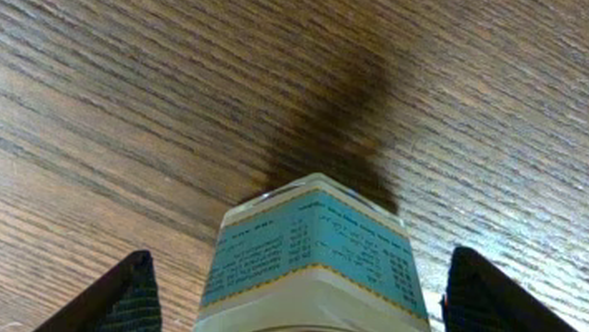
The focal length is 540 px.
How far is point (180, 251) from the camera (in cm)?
12.3
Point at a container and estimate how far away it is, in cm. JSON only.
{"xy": [314, 312], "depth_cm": 7.7}
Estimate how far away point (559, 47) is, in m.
0.103
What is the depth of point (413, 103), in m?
0.108
